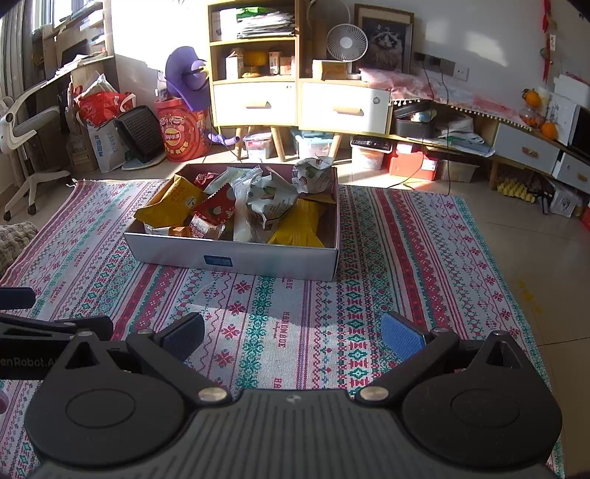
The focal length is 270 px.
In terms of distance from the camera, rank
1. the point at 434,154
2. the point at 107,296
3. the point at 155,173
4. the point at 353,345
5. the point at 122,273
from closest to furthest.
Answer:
the point at 353,345 < the point at 107,296 < the point at 122,273 < the point at 434,154 < the point at 155,173

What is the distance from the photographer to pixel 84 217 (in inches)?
15.20

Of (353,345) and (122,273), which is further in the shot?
(122,273)

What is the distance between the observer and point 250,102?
103.6 cm

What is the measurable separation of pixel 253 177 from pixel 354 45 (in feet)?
3.303

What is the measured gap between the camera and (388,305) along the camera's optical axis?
262 mm

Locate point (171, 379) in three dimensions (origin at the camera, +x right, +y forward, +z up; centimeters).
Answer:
(-3.1, 6.0, -3.3)

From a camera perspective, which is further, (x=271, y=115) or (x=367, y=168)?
(x=367, y=168)

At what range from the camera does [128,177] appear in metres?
1.206

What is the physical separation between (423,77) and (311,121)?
0.558 meters

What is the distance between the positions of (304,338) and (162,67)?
1.462 metres

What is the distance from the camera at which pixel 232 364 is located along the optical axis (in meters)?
0.214

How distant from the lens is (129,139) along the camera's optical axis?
45.13 inches

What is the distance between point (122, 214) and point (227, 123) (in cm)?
88.9

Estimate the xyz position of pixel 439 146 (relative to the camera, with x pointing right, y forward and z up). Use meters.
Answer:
(0.639, 1.012, 0.452)

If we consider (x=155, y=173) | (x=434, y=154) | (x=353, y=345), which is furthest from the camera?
(x=155, y=173)

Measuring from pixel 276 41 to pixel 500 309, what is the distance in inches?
48.43

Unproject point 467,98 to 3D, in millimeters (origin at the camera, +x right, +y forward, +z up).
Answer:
(759, 880, 661)

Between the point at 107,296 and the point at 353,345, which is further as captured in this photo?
the point at 107,296

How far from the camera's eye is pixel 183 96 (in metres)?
1.035

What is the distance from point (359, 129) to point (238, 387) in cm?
110.8

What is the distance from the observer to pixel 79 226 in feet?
1.207

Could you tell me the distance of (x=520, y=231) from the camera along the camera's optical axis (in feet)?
2.948
